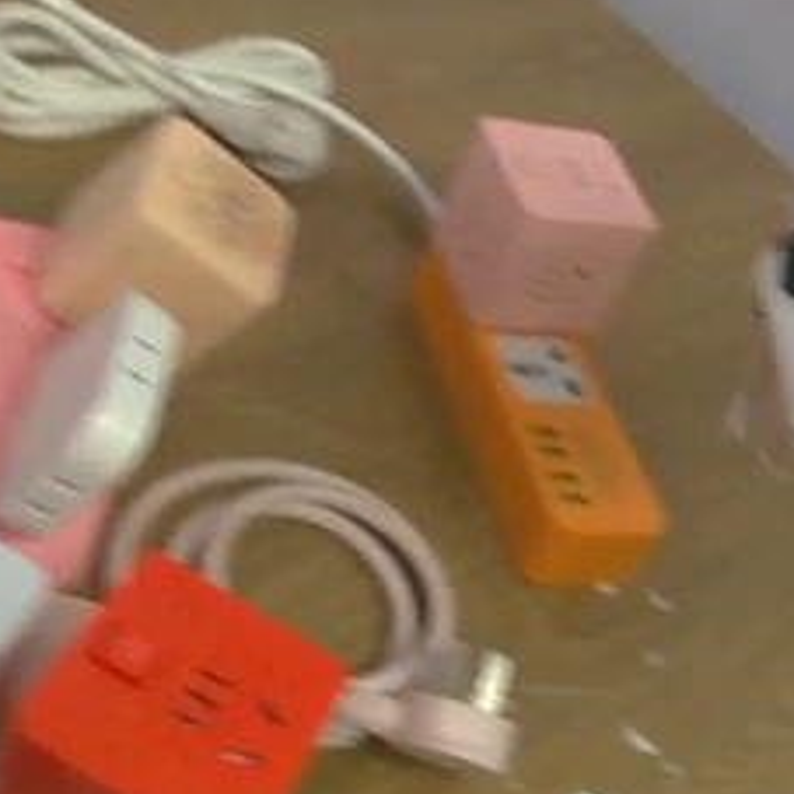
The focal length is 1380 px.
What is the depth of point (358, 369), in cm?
53.6
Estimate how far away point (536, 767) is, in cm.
43.2
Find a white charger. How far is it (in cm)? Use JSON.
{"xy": [85, 435], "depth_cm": 34.6}
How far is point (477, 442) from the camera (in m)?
0.52
